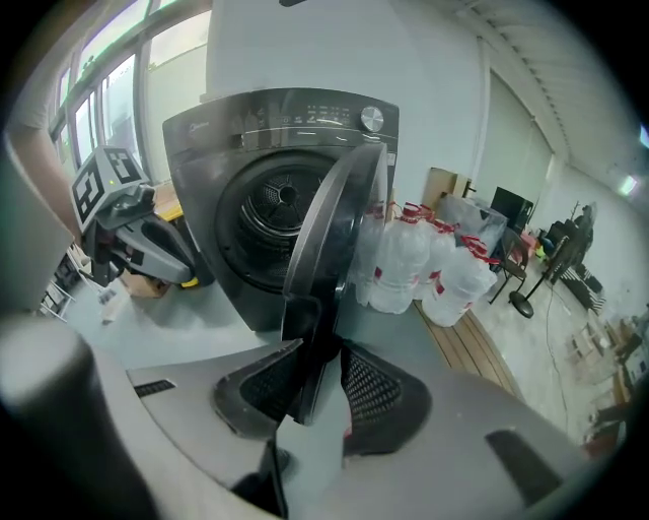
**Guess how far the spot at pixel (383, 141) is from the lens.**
32.7 centimetres

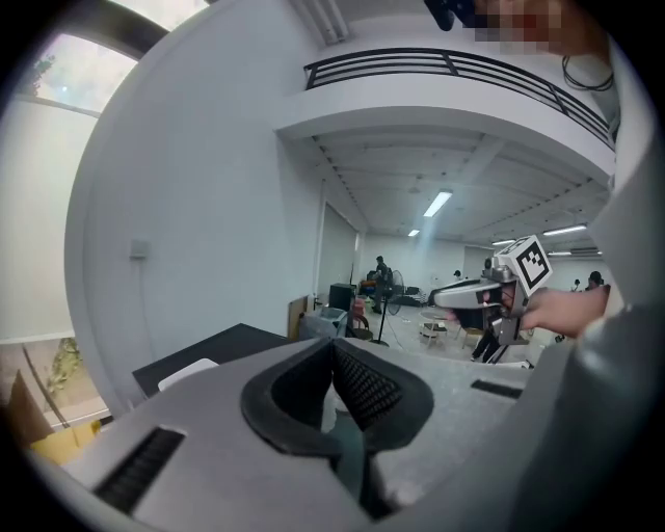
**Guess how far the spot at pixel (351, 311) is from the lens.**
274.8 centimetres

